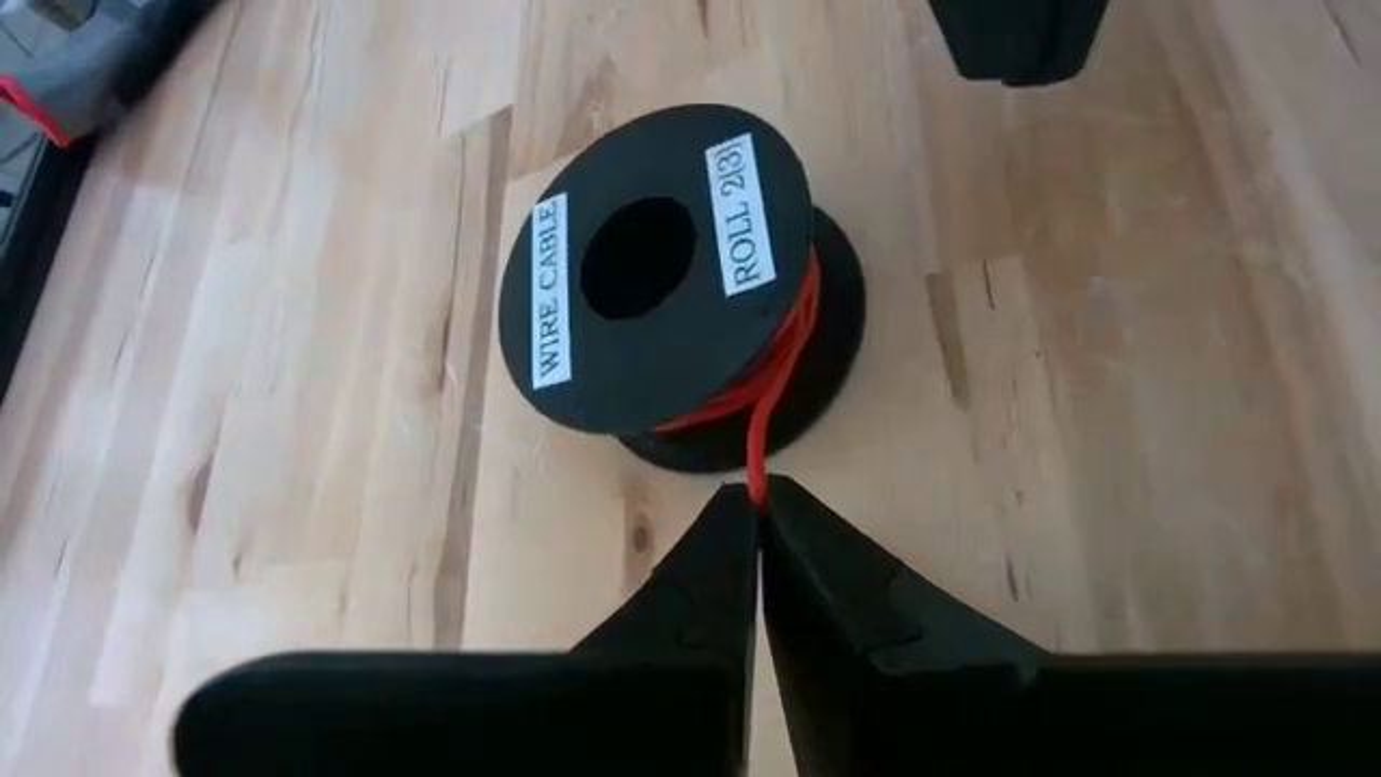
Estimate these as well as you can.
[request] How broad is the small black spool near (654,320) (cm)? Return JSON.
[reply] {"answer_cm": 7.4}
[request] Find the depth of the small black spool near (654,320). Use cm. Return JSON.
[reply] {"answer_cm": 12.4}
[request] Depth estimate for the black disc near (702,450), please. Use cm. Return JSON.
[reply] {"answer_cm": 14.9}
